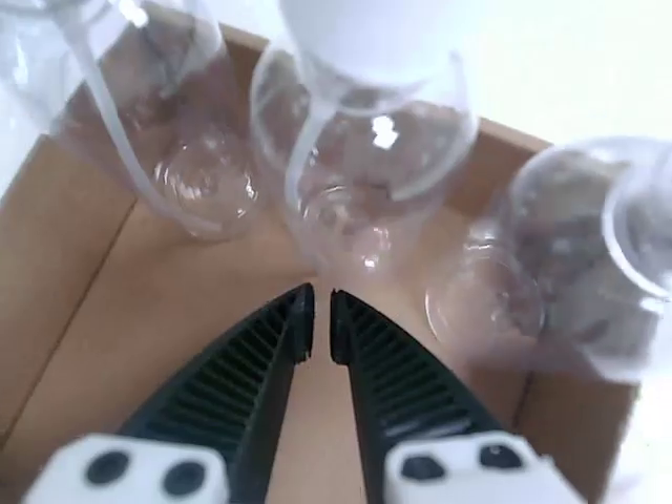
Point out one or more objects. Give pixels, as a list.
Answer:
- cardboard box [96,285]

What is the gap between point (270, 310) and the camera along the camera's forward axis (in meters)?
0.125

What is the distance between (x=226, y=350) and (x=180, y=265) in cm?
12.5

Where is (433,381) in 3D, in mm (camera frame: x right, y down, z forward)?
(19, 27, 100)

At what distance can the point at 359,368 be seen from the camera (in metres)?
0.107

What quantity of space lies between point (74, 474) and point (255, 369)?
0.132 ft

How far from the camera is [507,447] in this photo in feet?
0.262

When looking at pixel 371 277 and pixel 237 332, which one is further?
pixel 371 277

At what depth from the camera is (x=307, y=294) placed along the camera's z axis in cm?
13.7

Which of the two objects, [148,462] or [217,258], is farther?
[217,258]

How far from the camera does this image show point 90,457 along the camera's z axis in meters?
0.074

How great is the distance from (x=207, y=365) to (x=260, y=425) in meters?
0.018

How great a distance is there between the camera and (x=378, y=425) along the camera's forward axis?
8.9cm

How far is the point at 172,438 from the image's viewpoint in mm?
84

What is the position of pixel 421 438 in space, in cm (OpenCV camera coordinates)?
(1.4, 3.3, 8.5)

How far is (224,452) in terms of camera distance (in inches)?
3.26
